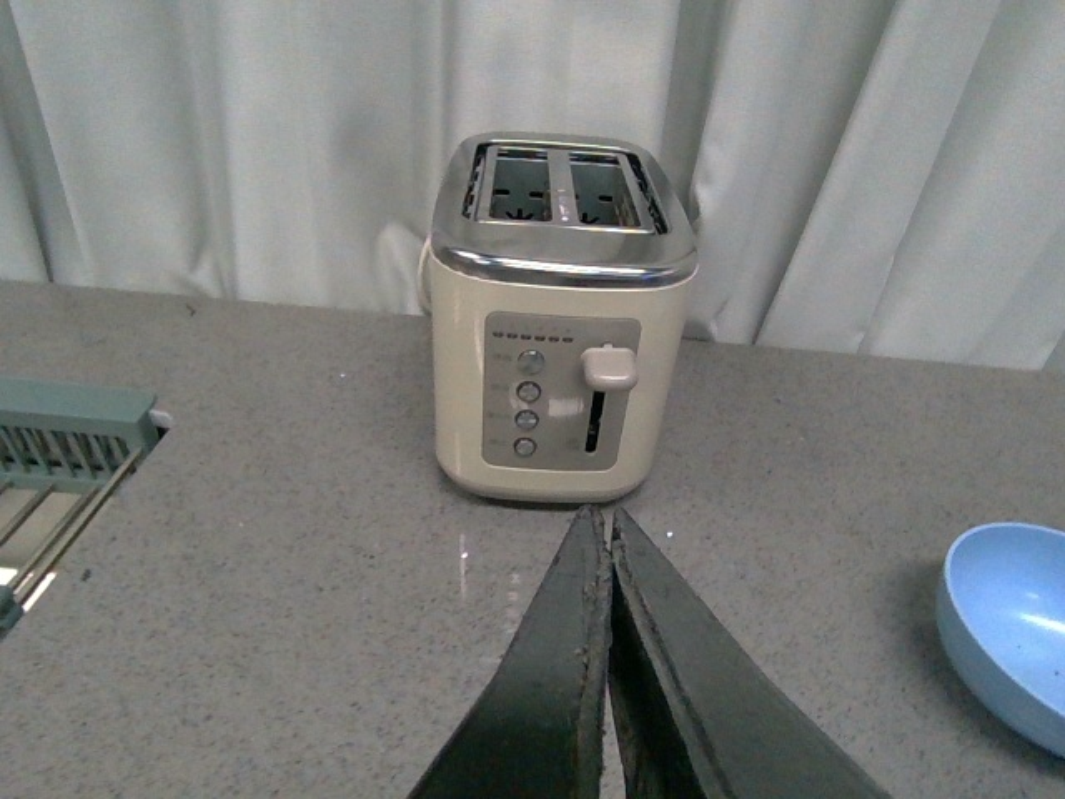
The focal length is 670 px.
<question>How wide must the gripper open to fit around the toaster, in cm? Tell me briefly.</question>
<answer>About 13.9 cm across.</answer>
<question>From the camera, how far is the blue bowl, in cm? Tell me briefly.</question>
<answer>I'd say 39.7 cm.</answer>
